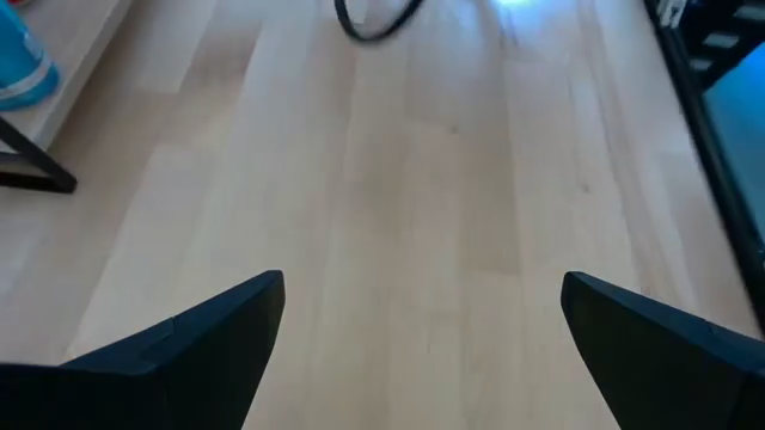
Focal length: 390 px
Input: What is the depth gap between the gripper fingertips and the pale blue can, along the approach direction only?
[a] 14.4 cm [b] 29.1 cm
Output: a
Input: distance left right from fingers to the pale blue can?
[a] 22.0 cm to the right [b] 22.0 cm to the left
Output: b
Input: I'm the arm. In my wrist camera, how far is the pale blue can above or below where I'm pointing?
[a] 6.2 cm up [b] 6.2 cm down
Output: a
